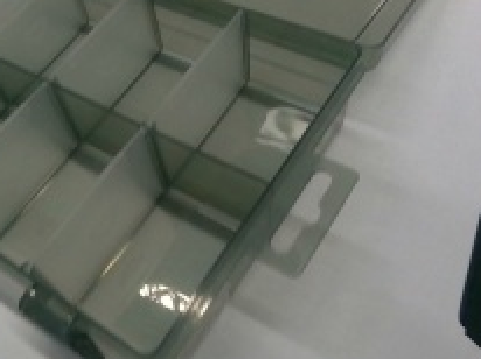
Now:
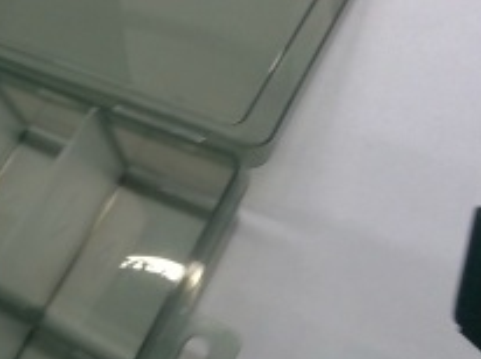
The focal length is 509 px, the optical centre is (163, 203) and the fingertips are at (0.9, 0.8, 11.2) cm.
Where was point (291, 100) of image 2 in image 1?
[397, 24]
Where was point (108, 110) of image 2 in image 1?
[251, 12]
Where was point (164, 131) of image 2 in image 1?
[299, 29]
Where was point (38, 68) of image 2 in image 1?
out of view
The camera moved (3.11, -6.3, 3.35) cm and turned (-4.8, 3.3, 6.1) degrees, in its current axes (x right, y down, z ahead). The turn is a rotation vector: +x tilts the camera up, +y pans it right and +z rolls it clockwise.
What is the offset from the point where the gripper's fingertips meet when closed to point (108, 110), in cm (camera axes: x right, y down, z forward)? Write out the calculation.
Match in image 1: (251, 12)
Lens distortion: small
With the camera's turn undone = (251, 12) rotated by (4.8, -3.3, -6.1) degrees = (200, -44)
Shift in y = -44 − 110 = -154 px
Pixels from centre = -44 − 203 = -247 px
Depth = (focal length × move down − pixels from centre × move ahead) ÷ shift = (509 × (-6.3) − (-247) × 3.35) ÷ (-154) = (-3206.7 − (-827.45)) ÷ (-154) = -2379.25 ÷ (-154) = 15.4 cm
Right of the camera = (x − centre x) × depth ÷ focal length = (108 − 163) × 15.4 ÷ 509 = -1.7 cm
Down from the camera = (y − centre y) × depth ÷ focal length = (110 − 203) × 15.4 ÷ 509 = -2.8 cm
From the fingertips = (right, down, depth) − fingertips = (-1.7, -2.8, 15.4) − (0.9, 0.8, 11.2) = (-2.6, -3.6, 4.2) cm
Is that point where the fingertips would close? no
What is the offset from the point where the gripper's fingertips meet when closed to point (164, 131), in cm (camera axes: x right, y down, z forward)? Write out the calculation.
Match in image 1: (299, 29)
Lens distortion: small
With the camera's turn undone = (299, 29) rotated by (4.8, -3.3, -6.1) degrees = (250, -30)
Shift in y = -30 − 131 = -161 px
Pixels from centre = -30 − 203 = -233 px
Depth = (focal length × move down − pixels from centre × move ahead) ÷ shift = (509 × (-6.3) − (-233) × 3.35) ÷ (-161) = (-3206.7 − (-780.55)) ÷ (-161) = -2426.15 ÷ (-161) = 15.1 cm
Right of the camera = (x − centre x) × depth ÷ focal length = (164 − 163) × 15.1 ÷ 509 = 0.0 cm
Down from the camera = (y − centre y) × depth ÷ focal length = (131 − 203) × 15.1 ÷ 509 = -2.1 cm
From the fingertips = (right, down, depth) − fingertips = (0.0, -2.1, 15.1) − (0.9, 0.8, 11.2) = (-0.9, -2.9, 3.9) cm
Is that point where the fingertips would close? no
